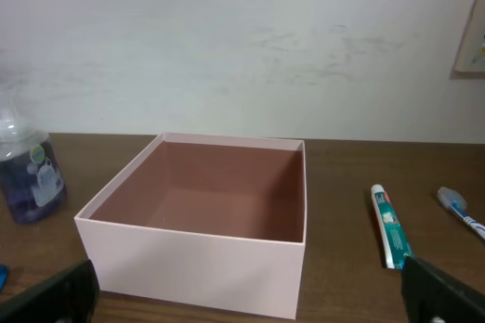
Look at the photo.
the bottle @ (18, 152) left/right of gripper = left
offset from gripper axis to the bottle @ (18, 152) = left: 0.269 m, down: 0.062 m
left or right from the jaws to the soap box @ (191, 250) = left
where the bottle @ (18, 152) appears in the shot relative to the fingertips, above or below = above
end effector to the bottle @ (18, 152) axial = 0.257 m
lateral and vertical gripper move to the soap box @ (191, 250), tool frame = left: 0.040 m, down: 0.089 m
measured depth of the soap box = 0.239 m
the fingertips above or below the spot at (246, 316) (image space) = above
